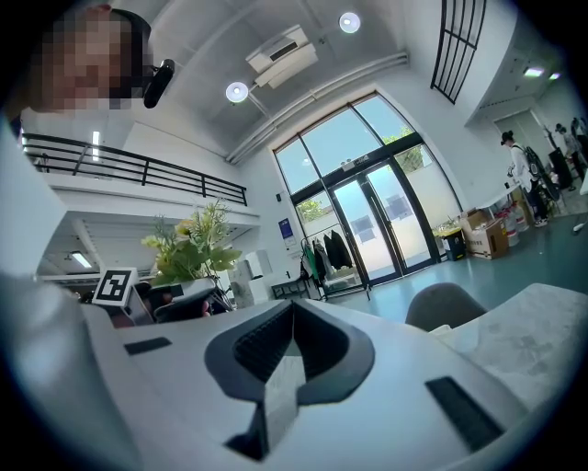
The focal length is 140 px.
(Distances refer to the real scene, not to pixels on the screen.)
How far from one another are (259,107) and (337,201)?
3439 millimetres

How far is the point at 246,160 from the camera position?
13.902 feet

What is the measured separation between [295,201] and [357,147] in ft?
7.01

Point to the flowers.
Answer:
(193,248)

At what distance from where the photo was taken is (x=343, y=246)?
260.5 centimetres

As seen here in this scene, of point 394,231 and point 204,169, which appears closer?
point 394,231

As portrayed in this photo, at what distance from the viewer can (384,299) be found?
6.738 ft

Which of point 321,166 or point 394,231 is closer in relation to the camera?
point 394,231

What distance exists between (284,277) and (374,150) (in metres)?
3.85

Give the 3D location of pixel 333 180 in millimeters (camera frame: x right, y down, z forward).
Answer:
(1011, -1288, 3211)

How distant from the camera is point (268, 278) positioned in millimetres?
3343

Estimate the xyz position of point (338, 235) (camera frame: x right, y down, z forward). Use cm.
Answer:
(92.2, 3.2, 271.4)

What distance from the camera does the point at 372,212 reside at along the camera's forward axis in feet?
9.45

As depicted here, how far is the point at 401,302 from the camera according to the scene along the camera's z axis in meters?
1.71

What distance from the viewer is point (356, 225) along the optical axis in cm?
304.6

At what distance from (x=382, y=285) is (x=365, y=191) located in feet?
7.05

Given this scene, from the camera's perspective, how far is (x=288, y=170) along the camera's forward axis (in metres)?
3.87
